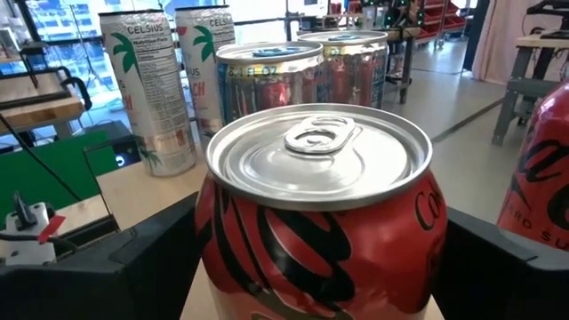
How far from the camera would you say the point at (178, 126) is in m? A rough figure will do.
Roughly 0.3 m.
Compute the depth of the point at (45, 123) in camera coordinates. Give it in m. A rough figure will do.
It's about 1.1 m away.
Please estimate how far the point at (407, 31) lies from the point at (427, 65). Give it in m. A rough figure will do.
1.9 m or so.
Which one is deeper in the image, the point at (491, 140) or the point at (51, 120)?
The point at (491, 140), I'd say.
